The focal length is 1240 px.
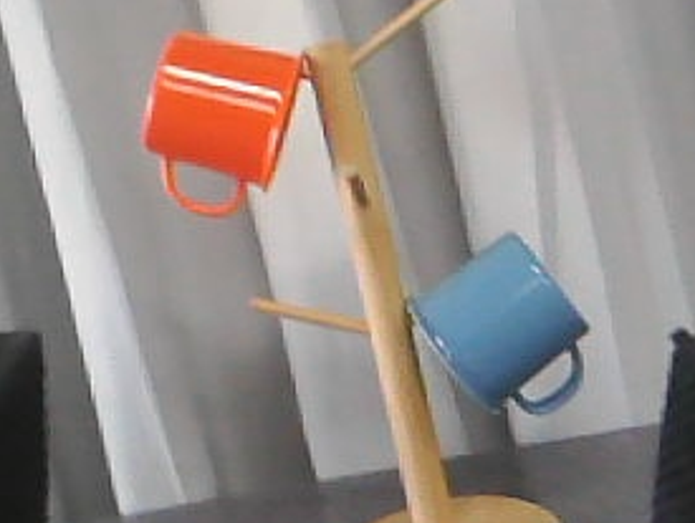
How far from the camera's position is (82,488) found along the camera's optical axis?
89.6 centimetres

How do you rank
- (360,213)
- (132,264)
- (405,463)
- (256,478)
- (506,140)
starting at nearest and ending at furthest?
(360,213) < (405,463) < (506,140) < (132,264) < (256,478)

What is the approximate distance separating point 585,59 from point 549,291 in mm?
180

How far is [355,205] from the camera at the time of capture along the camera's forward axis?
2.045ft

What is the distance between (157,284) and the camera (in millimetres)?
844

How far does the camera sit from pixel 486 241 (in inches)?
31.44

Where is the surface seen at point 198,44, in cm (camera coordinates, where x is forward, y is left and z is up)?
(63.0, 7.7, 11.1)

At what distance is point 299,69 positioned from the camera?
62.5 cm

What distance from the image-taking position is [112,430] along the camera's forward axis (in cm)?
86.6

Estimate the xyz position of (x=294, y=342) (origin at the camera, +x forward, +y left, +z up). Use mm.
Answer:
(853, 36, -54)

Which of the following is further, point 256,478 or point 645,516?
point 256,478

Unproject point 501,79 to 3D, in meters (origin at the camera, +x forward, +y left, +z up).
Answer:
(0.752, -0.094, 0.111)

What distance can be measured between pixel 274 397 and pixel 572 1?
345mm

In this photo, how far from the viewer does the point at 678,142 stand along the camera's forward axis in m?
0.76

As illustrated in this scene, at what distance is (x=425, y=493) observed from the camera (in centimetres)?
67.1

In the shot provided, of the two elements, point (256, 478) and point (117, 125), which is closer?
point (117, 125)

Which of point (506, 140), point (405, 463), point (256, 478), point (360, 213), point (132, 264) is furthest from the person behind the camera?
point (256, 478)

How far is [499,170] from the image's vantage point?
30.53 inches

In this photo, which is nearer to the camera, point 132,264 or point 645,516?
point 645,516

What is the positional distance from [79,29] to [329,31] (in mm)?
163

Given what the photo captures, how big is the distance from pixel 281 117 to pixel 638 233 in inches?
10.86

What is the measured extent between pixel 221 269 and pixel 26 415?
754 mm

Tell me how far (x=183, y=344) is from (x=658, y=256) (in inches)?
12.68
